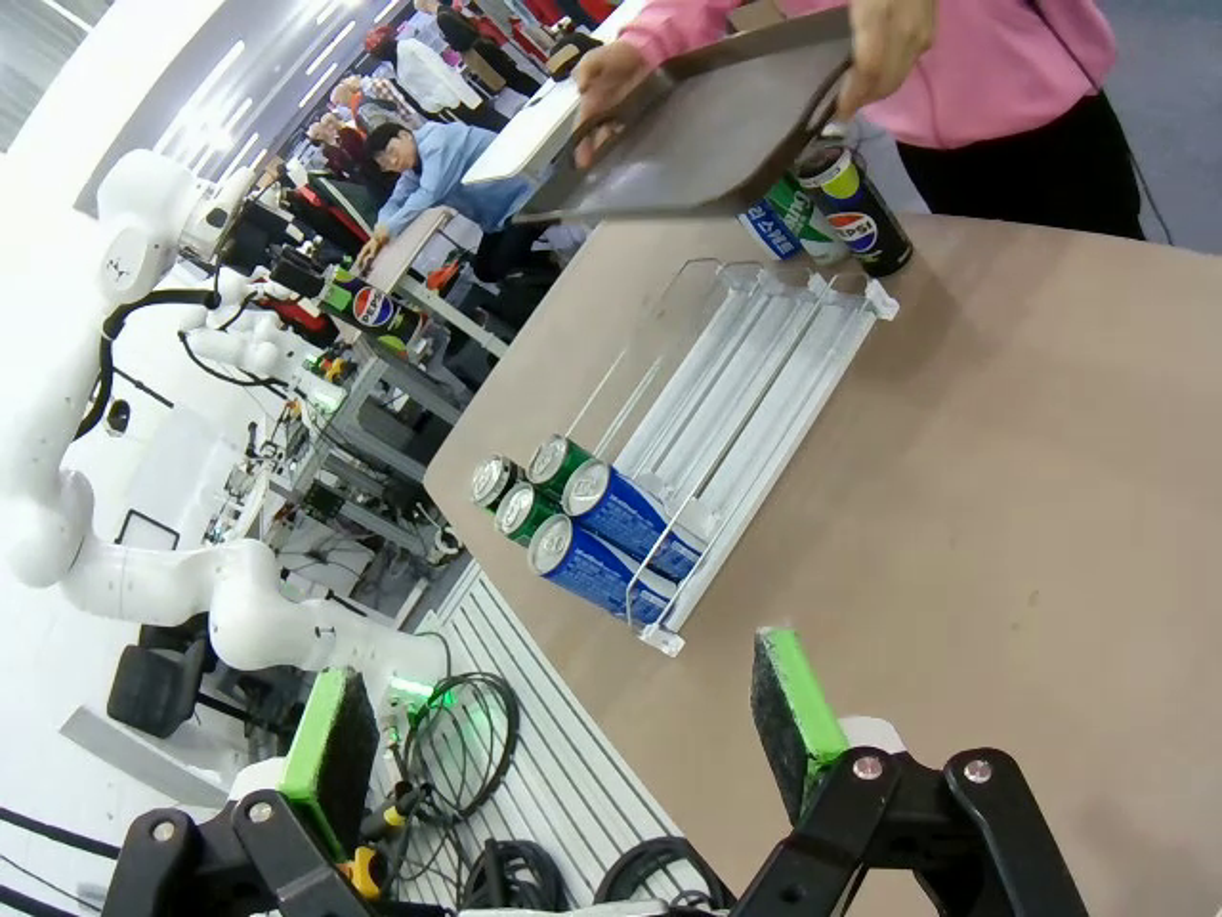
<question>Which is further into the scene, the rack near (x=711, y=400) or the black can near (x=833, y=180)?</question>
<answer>the rack</answer>
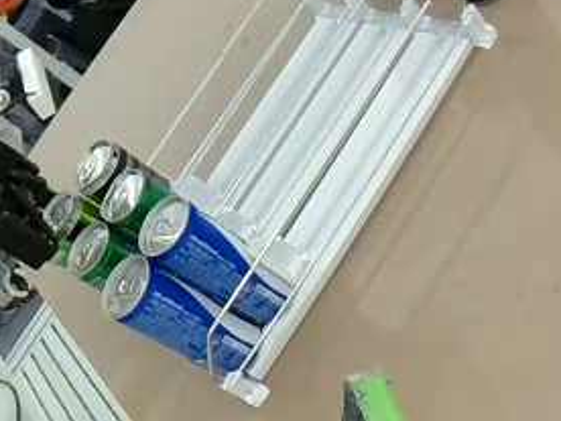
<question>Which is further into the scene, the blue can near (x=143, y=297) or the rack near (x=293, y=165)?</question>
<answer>the rack</answer>
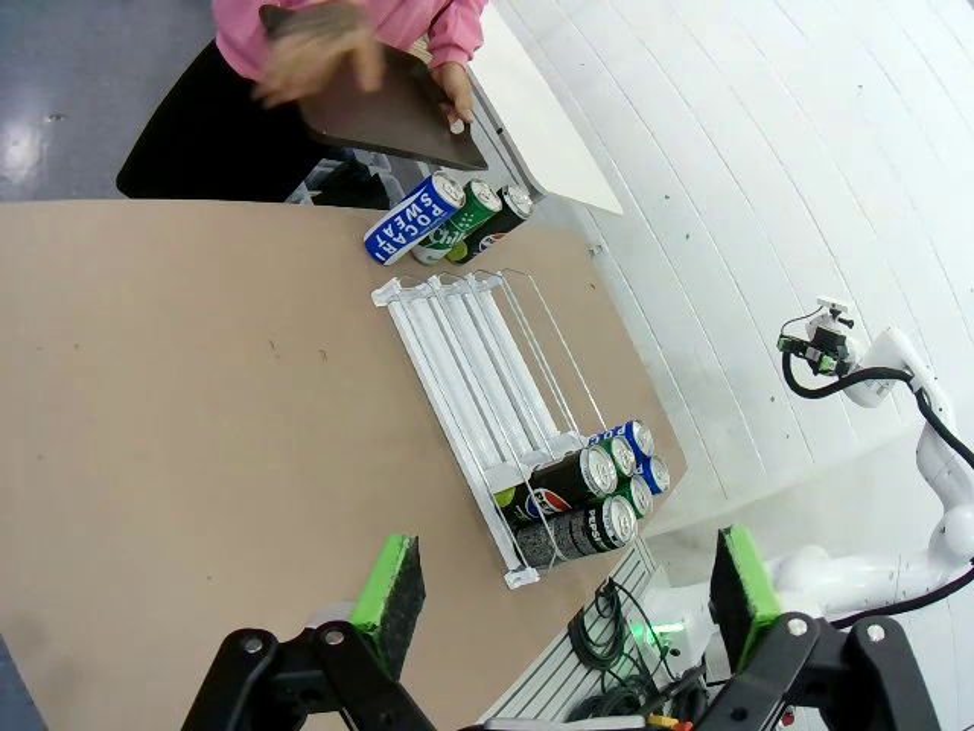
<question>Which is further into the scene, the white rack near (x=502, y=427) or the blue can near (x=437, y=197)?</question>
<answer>the white rack</answer>
